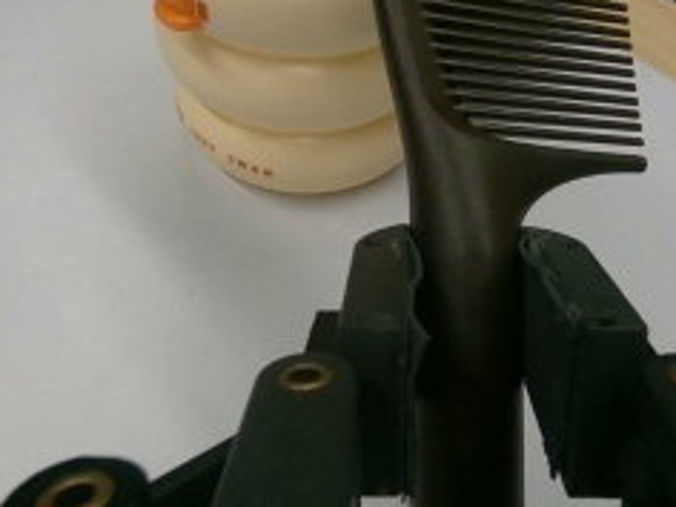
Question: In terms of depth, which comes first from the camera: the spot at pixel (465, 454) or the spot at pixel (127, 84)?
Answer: the spot at pixel (465, 454)

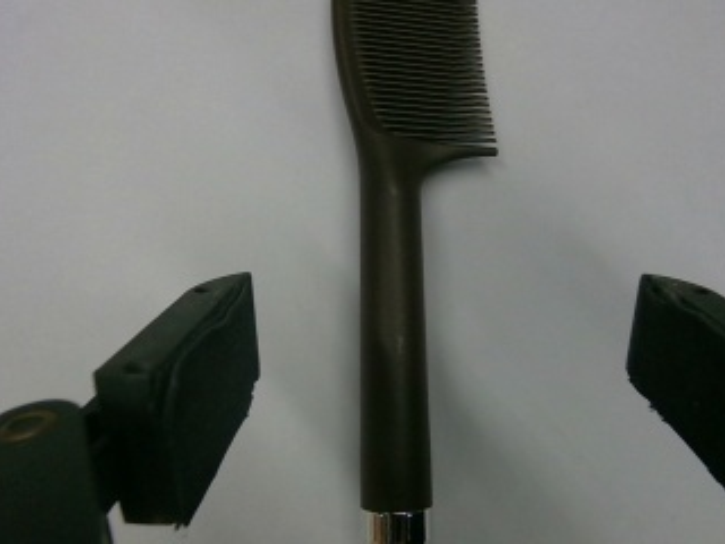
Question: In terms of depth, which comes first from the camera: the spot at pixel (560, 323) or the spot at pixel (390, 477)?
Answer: the spot at pixel (390, 477)

